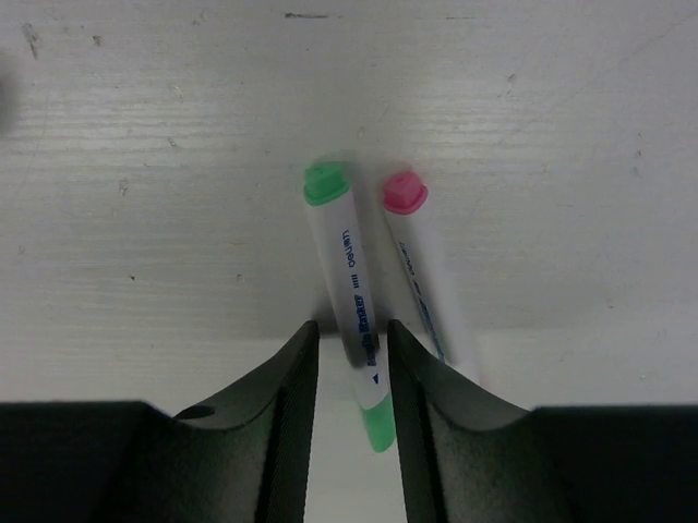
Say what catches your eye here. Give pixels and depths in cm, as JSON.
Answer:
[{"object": "pink-capped marker", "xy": [421, 271], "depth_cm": 12.6}, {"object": "green-capped marker", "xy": [347, 271], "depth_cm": 12.7}]

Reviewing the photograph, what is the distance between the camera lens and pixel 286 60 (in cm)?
10.1

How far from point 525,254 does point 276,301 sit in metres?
0.082

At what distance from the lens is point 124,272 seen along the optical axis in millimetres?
133

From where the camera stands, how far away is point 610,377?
172mm

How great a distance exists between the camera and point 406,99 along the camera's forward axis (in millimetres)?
107

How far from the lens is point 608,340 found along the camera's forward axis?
160 mm

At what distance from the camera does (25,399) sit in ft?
0.546

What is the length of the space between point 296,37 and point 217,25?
1.8 cm

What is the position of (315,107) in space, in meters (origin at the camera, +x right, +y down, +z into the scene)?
(-0.011, -0.040, 0.107)

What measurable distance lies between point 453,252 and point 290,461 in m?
0.079

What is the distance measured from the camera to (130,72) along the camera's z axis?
0.101 m

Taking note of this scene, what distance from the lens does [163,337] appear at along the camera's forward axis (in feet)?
0.491

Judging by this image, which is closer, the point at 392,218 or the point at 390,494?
the point at 392,218

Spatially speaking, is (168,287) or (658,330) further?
(658,330)

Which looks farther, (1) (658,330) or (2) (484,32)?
(1) (658,330)

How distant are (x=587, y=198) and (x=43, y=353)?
19.0cm

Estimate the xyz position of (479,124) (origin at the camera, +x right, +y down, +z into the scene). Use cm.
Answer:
(3.2, -3.7, 11.1)
